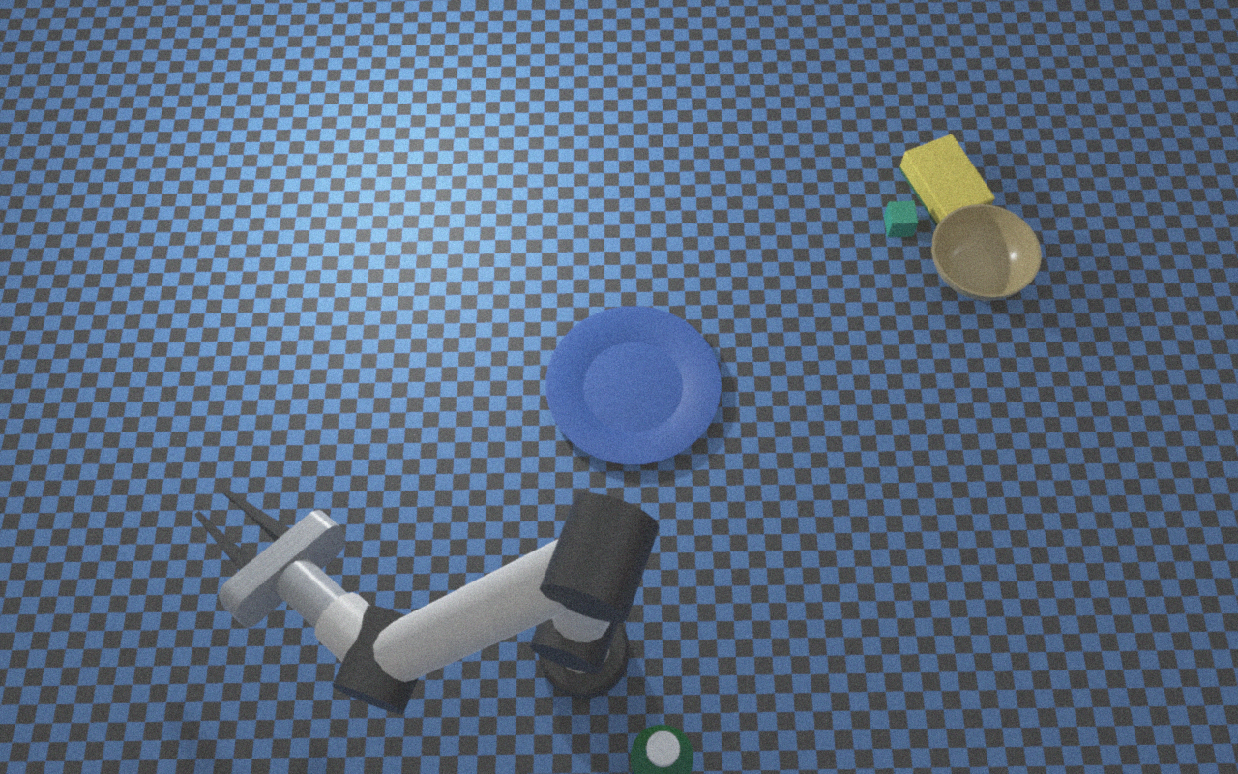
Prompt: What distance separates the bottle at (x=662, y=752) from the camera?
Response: 1.12 m.

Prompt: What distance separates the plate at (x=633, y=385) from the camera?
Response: 1.46 m.

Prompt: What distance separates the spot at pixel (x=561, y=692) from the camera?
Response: 1.31 m.

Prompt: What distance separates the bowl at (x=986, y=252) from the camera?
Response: 1.53 m.

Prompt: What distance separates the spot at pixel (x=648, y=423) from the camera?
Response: 1.44 m.

